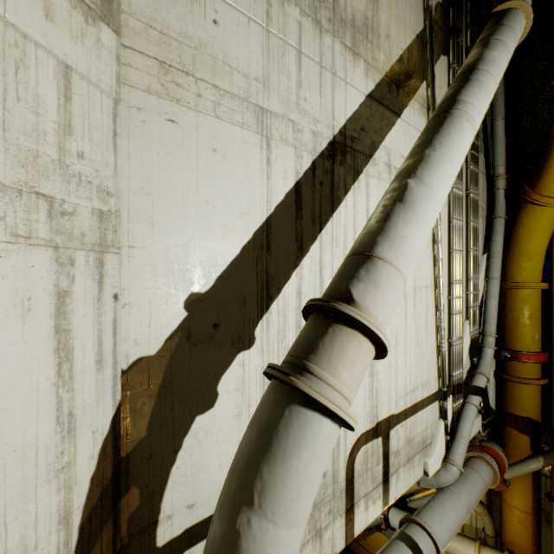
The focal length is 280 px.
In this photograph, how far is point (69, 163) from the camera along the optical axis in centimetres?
167

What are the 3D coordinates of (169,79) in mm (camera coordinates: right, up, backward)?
(-868, 1593, -2230)

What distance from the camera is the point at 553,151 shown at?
5.34m

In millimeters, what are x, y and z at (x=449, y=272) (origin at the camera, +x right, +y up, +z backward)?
(3456, 95, -5543)

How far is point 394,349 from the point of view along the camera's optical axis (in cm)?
429

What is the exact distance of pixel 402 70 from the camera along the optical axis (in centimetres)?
444

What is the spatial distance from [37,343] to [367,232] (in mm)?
2245

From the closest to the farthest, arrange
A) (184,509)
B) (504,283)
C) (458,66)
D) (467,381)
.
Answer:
1. (184,509)
2. (458,66)
3. (467,381)
4. (504,283)

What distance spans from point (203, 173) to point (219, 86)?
0.83 meters

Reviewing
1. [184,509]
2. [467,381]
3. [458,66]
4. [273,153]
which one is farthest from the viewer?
[467,381]

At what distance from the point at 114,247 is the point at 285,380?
1499 millimetres

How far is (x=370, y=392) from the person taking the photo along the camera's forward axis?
12.8 feet

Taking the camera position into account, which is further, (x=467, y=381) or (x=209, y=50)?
(x=467, y=381)

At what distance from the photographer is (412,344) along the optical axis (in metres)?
4.63

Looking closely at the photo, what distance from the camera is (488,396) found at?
21.5ft

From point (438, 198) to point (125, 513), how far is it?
3.46 meters

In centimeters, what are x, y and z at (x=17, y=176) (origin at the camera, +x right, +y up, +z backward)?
(-133, 52, -142)

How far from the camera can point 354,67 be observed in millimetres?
3686

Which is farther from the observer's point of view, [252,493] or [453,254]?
[453,254]

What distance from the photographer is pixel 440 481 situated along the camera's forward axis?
487 cm

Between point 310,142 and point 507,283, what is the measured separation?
6.27 metres

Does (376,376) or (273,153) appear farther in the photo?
(376,376)

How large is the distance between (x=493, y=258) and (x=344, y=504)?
600 centimetres
